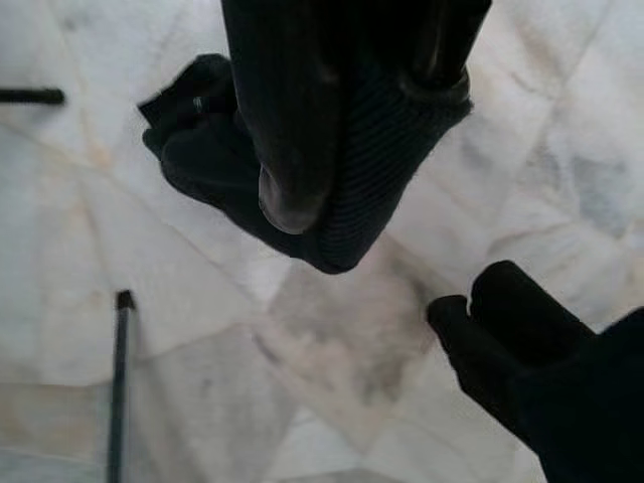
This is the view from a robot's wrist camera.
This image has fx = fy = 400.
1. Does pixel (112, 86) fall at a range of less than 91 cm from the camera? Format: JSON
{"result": true}
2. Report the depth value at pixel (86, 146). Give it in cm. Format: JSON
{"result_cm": 60.6}
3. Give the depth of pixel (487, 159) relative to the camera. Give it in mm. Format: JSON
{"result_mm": 693}
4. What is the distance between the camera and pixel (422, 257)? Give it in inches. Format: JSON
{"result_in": 28.0}
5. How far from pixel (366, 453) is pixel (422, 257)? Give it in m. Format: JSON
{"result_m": 0.417}
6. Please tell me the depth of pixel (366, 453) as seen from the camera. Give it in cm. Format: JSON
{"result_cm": 80.2}
